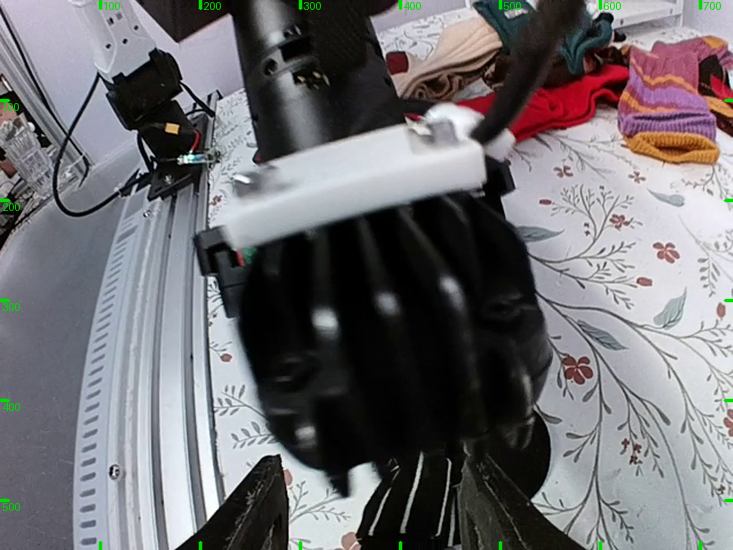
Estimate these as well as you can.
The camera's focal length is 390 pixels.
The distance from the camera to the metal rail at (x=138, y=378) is 9.1 in.
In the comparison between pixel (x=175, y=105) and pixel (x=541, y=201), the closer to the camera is pixel (x=541, y=201).
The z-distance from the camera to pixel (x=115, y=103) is 13.2 in.
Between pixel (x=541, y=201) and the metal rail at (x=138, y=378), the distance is 11.6 in.
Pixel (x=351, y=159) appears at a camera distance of 2.0 in.
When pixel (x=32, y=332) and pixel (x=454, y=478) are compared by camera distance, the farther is pixel (x=32, y=332).
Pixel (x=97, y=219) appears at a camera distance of 16.8 in.
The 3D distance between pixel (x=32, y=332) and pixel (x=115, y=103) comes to 10.6 in.
